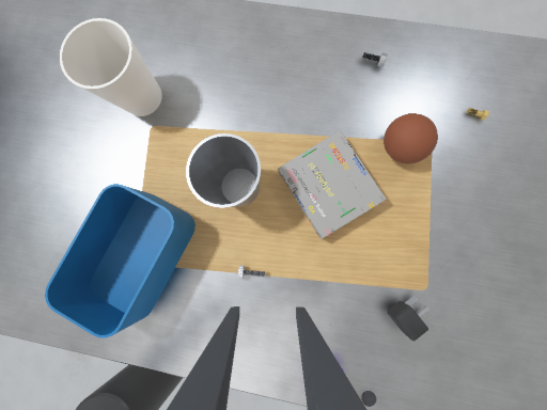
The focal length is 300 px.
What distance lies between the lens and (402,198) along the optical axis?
1.410 feet

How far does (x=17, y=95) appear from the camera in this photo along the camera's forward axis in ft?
1.595

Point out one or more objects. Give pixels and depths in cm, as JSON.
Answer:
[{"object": "coin", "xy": [369, 398], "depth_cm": 40.2}, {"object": "cup", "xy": [224, 171], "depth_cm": 43.4}, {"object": "plug", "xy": [409, 318], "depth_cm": 37.3}, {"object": "bolt", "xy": [249, 272], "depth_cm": 41.9}, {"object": "box", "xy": [330, 185], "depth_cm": 40.8}, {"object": "ball", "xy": [410, 138], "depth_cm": 37.4}]

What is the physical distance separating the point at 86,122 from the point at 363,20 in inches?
18.18

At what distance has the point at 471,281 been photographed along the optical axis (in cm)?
41.2

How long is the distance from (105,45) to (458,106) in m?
0.502

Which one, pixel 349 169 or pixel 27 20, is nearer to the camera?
pixel 349 169

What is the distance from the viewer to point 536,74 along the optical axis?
0.437 meters

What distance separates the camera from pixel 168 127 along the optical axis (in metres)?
0.463

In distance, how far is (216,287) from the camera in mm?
433

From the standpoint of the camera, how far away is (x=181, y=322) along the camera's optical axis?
43.1 centimetres

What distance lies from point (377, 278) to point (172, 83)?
426mm

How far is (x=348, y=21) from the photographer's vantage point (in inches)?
18.28

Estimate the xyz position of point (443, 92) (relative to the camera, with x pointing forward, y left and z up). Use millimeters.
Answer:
(443, -252, 167)

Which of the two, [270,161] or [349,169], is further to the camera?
[270,161]

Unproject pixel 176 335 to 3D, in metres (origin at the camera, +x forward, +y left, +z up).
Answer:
(0.429, 0.138, -0.187)

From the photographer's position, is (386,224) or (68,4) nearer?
(386,224)

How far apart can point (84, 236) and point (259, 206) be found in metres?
0.230
